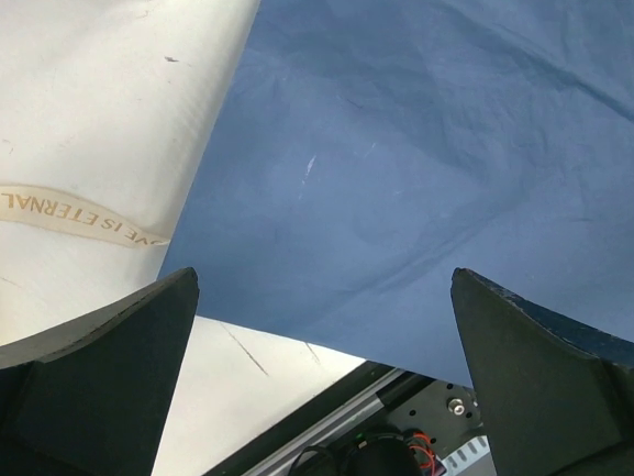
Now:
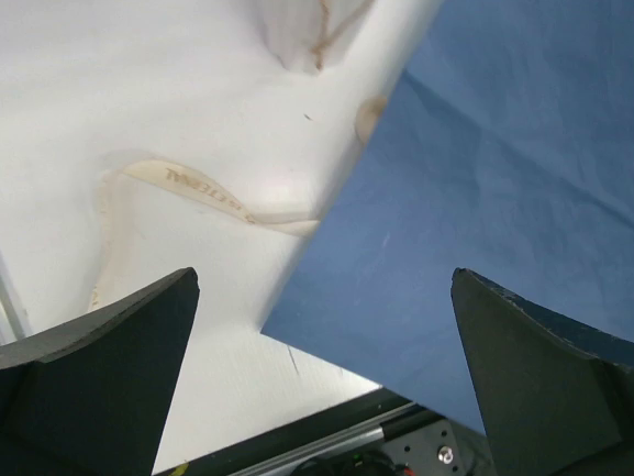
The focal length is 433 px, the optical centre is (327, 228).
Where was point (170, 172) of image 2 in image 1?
[10, 197]
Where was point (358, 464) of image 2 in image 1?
[362, 445]
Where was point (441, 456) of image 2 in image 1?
[451, 410]
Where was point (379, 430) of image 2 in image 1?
[377, 400]
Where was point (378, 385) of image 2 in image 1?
[360, 360]
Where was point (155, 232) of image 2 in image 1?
[26, 274]
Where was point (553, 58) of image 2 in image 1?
out of view
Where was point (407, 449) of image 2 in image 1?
[412, 413]
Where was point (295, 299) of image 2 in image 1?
[234, 301]
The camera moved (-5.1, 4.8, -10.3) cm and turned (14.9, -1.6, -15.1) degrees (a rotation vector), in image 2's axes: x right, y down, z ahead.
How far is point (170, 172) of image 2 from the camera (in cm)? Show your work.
Same point in image 1: (10, 197)
Lens distortion: small
Without the rotation = (10, 197) rotated by (-14.9, 1.6, 15.1) degrees = (35, 230)
Parallax in x = 35 - 170 = -135 px
Pixels from centre = 35 - 327 = -292 px
Depth = (focal length * move right - pixels from centre * move ahead) / parallax = (433 * (-5.1) - (-292) * (-10.3)) / (-135) = (-2208.3 - 3007.6) / (-135) = -5215.9 / (-135) = 38.6 cm
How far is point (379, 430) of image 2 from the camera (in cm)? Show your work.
Same point in image 1: (377, 400)
Lens distortion: small
Without the rotation = (377, 400) rotated by (-14.9, 1.6, 15.1) degrees = (328, 559)
Parallax in y = 559 - 430 = 129 px
Pixels from centre = 559 - 228 = 331 px
Depth = (focal length * move down - pixels from centre * move ahead) / parallax = (433 * 4.8 - 331 * (-10.3)) / 129 = (2078.4 - (-3409.3)) / 129 = 5487.7 / 129 = 42.5 cm
